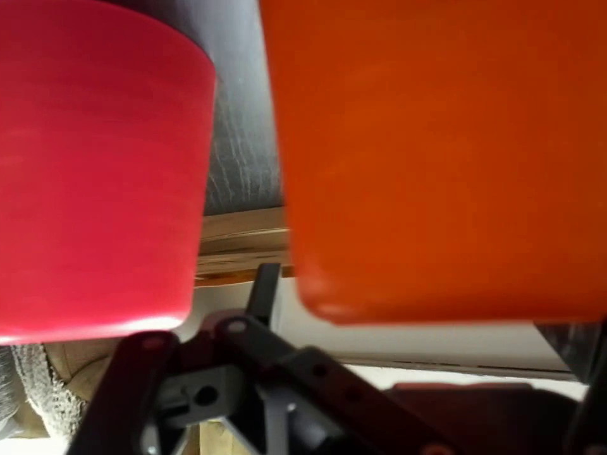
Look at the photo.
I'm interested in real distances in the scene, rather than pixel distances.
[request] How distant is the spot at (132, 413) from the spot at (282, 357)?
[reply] About 1.2 inches apart.
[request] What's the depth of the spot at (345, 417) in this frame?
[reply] The spot at (345, 417) sits about 3.1 inches away.
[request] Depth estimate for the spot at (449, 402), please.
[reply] It's 3.5 inches away.
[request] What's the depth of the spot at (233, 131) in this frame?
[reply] 8.8 inches or so.
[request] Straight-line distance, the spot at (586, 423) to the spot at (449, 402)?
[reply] Looks like 0.9 inches.
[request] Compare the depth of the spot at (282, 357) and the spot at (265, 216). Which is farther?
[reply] The spot at (265, 216) is further away.
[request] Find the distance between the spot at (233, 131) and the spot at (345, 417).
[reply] I get 6.6 inches.
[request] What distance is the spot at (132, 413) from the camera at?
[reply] Its depth is about 3.4 inches.
